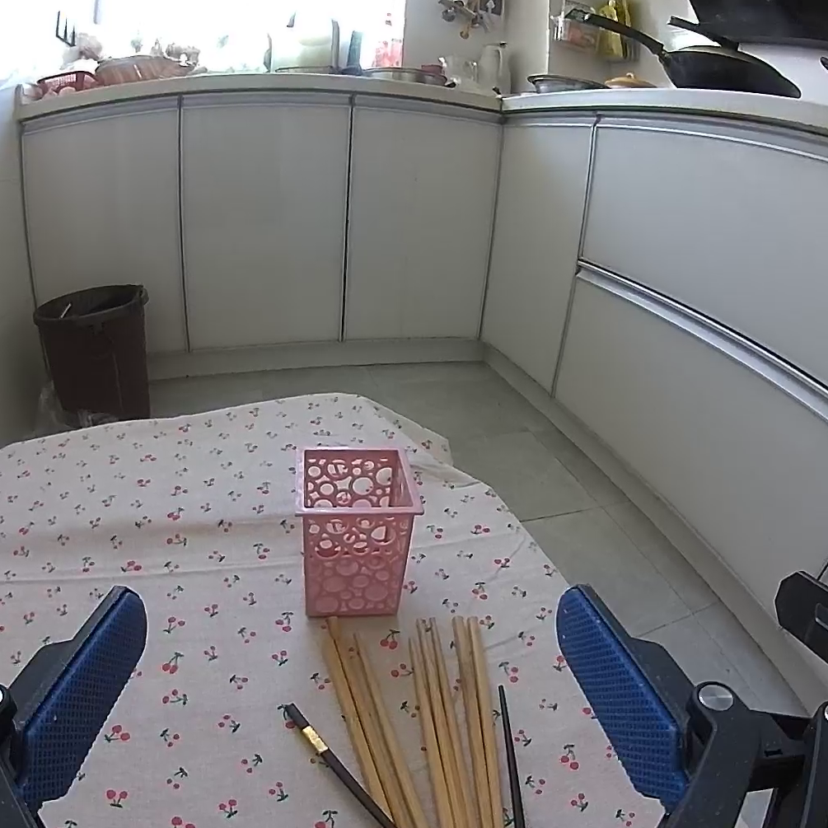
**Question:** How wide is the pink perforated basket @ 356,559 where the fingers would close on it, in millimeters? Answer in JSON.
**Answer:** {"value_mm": 68}

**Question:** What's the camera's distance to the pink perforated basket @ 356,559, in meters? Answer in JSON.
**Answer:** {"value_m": 0.329}

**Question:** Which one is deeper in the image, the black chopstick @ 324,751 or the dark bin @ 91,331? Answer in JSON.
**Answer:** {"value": "dark bin"}

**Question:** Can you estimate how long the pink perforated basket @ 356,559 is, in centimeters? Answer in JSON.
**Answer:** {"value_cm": 12.1}

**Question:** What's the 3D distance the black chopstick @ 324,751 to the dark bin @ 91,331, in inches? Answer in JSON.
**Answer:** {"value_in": 35.2}

